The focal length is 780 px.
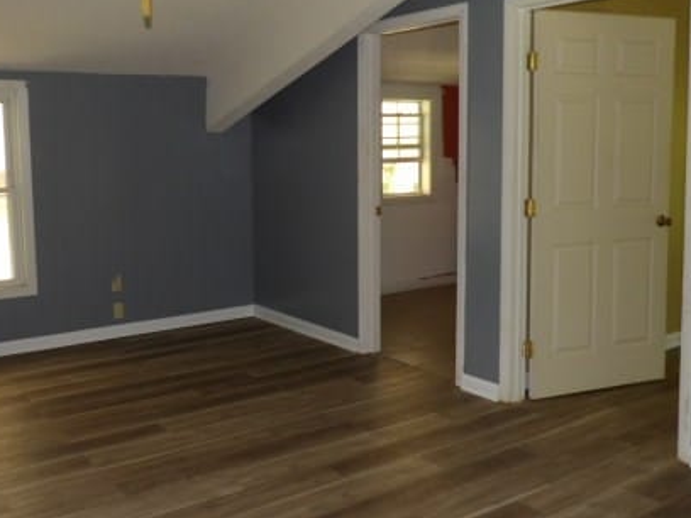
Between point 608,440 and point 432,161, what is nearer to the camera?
point 608,440

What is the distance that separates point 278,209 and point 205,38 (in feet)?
4.55

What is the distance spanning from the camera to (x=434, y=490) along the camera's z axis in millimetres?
3118

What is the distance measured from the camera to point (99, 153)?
17.1 feet

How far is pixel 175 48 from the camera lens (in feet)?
16.2

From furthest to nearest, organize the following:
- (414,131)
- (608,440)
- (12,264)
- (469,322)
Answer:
(414,131), (12,264), (469,322), (608,440)

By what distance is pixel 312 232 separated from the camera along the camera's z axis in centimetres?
538

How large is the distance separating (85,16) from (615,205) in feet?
9.98

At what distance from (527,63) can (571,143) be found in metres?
0.47

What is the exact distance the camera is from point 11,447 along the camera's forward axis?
3.50 metres

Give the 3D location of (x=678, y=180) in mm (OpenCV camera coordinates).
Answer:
(2050, -491, 4943)

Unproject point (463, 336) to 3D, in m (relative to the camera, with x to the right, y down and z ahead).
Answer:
(0.63, 0.41, 4.28)

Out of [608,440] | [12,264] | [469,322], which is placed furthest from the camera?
[12,264]

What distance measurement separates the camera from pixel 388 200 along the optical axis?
700cm

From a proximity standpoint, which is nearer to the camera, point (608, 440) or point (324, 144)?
point (608, 440)

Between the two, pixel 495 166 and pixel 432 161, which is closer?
pixel 495 166

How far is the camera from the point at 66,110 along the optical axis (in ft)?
16.6

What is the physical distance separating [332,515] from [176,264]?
3.15 m

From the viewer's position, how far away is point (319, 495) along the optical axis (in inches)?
121

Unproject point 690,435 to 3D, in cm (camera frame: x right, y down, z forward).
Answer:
(140, 72, 332)

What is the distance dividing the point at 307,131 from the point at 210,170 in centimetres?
89

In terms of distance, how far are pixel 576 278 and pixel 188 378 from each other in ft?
7.27

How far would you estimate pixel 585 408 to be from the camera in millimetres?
3998
